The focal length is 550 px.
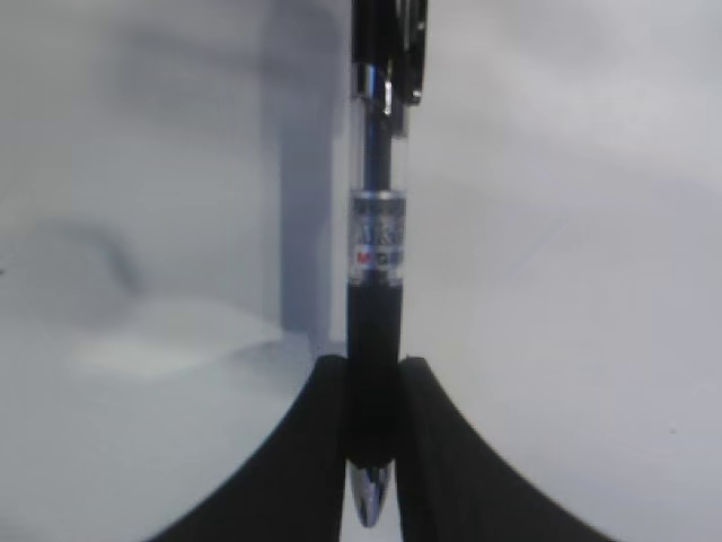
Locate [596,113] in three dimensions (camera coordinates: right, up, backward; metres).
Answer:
(0.059, 0.035, -0.142)

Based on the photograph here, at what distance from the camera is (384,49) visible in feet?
0.317

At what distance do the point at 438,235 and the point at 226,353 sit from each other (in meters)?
0.063

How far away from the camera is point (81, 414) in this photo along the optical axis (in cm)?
14.5

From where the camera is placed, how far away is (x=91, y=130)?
13.5cm

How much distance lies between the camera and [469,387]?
0.492 ft

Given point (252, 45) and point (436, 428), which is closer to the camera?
point (436, 428)

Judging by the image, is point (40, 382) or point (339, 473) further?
point (40, 382)

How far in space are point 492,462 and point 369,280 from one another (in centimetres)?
3.9

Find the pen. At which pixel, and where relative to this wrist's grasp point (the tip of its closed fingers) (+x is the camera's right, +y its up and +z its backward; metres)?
(377, 260), offset (0.001, 0.030, 0.018)

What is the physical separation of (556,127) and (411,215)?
0.043m

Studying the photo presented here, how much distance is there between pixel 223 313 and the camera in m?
0.143

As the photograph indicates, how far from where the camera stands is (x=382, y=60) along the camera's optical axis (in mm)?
97

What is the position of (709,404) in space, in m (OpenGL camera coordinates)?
(0.096, -0.042, -0.155)

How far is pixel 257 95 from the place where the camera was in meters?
0.136

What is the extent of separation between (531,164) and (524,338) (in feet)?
0.151

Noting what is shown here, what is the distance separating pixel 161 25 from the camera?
13.2 centimetres
